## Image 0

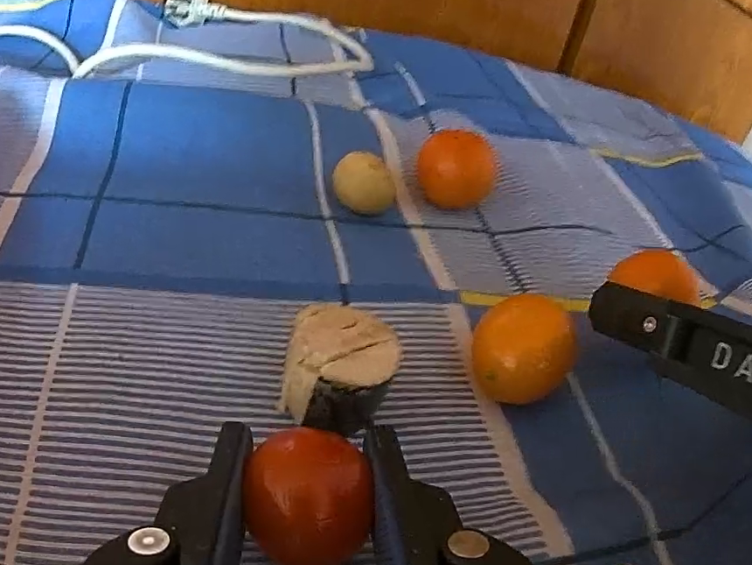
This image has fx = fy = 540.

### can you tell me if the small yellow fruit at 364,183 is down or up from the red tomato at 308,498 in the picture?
Up.

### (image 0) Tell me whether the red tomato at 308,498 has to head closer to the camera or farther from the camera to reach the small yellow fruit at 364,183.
Farther.

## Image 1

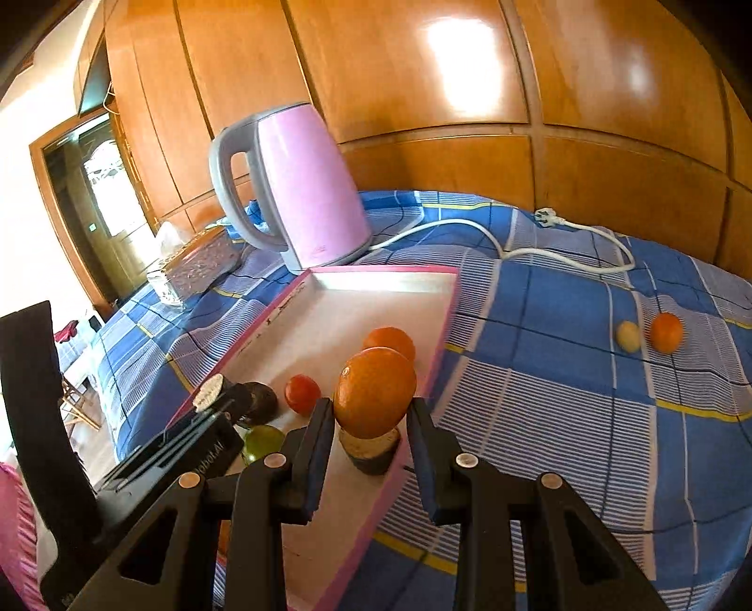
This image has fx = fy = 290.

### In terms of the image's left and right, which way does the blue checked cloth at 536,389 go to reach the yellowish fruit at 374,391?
Left.

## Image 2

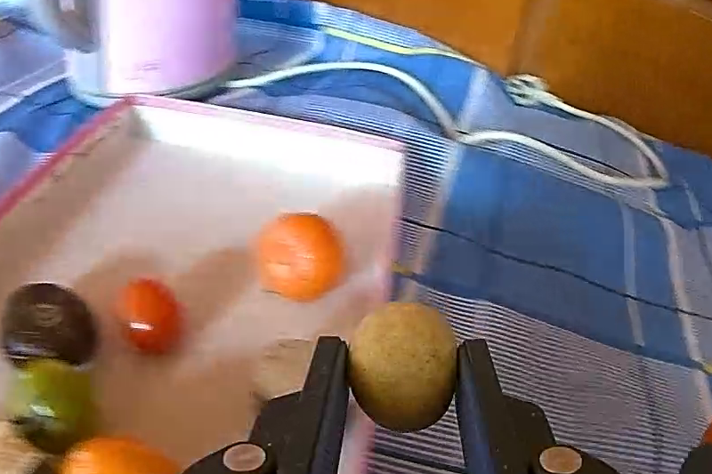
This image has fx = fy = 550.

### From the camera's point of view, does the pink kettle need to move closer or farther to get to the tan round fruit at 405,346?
Closer.

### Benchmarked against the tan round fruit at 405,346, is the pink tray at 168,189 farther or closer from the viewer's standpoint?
Farther.

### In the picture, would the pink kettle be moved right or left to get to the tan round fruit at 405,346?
Right.

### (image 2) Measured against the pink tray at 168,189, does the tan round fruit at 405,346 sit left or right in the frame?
Right.

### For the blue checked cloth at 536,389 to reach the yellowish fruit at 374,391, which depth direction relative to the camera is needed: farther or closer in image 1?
Closer.

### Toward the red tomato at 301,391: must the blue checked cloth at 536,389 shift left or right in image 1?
Left.

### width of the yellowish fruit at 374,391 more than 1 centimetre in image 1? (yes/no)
Yes.

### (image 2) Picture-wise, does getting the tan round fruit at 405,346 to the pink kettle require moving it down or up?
Up.

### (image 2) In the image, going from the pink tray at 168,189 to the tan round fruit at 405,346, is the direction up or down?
Down.

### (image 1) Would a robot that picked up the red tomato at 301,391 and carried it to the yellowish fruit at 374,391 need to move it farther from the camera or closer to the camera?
Closer.

